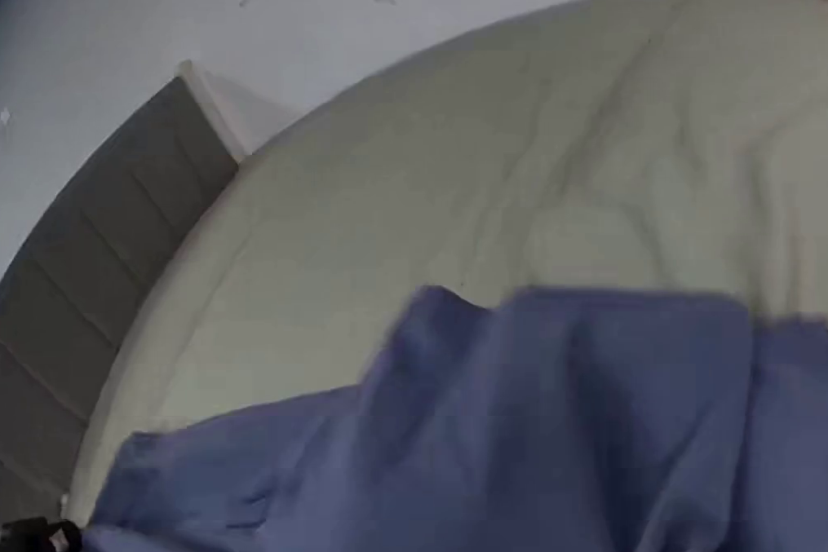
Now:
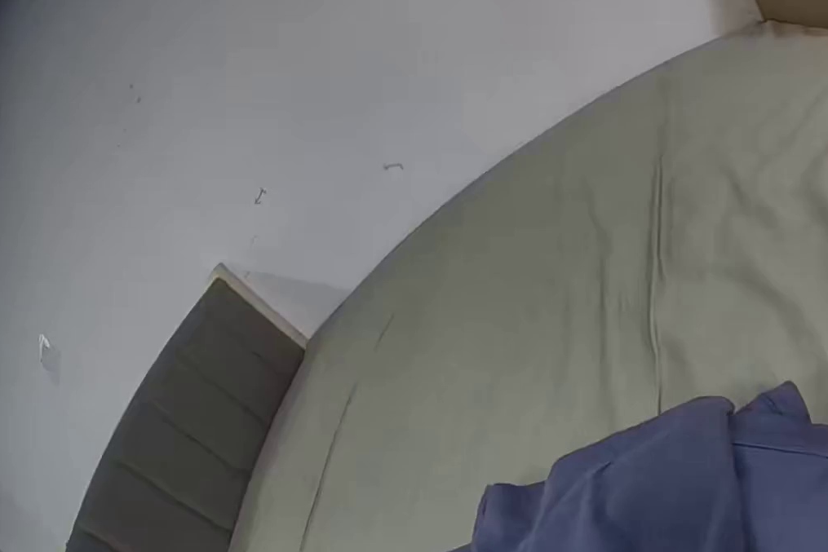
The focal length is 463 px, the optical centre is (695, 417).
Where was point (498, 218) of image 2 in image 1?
[456, 81]
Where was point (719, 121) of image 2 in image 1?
[708, 54]
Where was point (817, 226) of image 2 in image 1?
[742, 191]
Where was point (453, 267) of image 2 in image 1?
[393, 119]
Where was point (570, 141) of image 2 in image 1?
[563, 26]
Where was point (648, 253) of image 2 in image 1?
[564, 163]
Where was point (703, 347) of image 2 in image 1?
[564, 282]
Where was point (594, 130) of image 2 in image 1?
[590, 22]
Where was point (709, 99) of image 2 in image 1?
[713, 29]
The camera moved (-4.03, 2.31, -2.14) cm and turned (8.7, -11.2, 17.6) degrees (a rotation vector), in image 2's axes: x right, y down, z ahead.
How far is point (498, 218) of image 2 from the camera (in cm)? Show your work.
Match in image 1: (456, 81)
Lens distortion: too large to triangulate
Depth by eye ≈ 62.4 cm
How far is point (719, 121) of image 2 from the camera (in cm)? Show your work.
Match in image 1: (708, 54)
Lens distortion: too large to triangulate
Depth by eye ≈ 47.2 cm
